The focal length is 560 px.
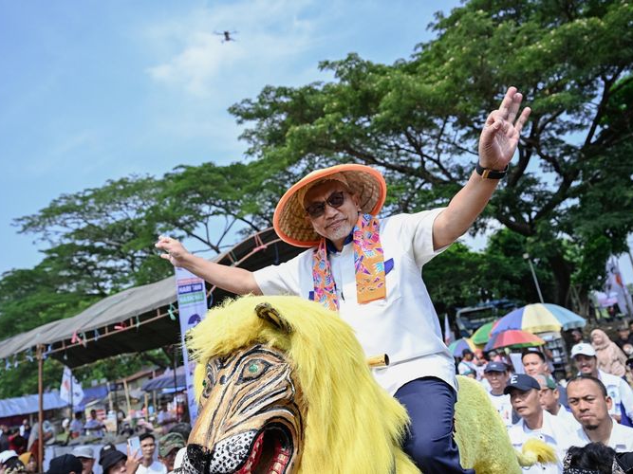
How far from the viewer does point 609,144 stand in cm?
1745

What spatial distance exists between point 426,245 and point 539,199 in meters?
17.3

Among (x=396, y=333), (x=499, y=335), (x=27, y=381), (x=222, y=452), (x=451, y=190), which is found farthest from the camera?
(x=27, y=381)

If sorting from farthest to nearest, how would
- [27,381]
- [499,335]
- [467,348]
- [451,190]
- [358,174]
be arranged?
[27,381]
[451,190]
[467,348]
[499,335]
[358,174]

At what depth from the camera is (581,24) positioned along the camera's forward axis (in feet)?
47.2

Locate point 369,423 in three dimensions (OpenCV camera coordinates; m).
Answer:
(0.17, 0.61, 1.83)

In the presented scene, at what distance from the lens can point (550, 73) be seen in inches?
589

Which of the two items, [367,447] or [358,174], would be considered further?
[358,174]

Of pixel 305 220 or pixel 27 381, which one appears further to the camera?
pixel 27 381

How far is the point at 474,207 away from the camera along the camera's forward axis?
222 cm

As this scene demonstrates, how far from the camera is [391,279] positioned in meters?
2.41

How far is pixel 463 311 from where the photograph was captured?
85.6 ft

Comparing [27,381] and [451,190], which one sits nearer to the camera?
[451,190]

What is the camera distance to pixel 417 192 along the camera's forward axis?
19.3m

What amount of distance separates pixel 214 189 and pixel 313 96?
573 centimetres

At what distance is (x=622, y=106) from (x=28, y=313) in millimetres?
26259

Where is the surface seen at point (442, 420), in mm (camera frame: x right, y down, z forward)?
(485, 705, 2141)

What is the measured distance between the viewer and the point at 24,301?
2708cm

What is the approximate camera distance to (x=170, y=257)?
286 cm

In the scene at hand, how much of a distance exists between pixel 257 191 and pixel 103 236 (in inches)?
440

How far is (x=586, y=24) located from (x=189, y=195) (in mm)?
15084

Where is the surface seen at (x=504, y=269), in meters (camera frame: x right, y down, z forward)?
(7.60, 1.32, 22.55)

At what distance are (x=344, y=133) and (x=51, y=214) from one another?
17.6m
